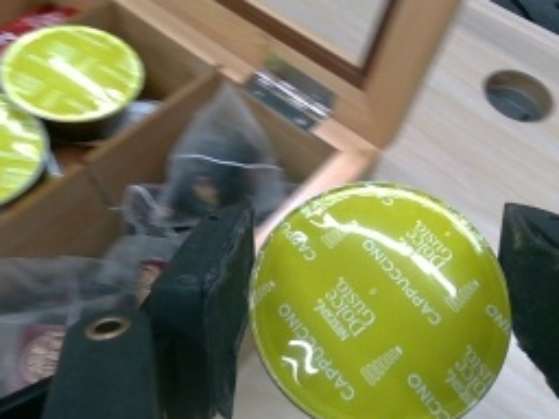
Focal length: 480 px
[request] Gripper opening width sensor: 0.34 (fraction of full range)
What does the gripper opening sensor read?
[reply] The gripper opening sensor reads 0.34 of full range.
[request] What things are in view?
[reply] capsules, wooden box, clear bags, table, gripper fingers
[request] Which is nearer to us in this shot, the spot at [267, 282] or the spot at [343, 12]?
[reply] Looks like the spot at [267, 282].
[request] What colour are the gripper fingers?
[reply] black
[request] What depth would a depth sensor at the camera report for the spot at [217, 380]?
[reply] Maybe 7.4 cm.
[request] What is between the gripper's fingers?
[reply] a green-lidded capsule
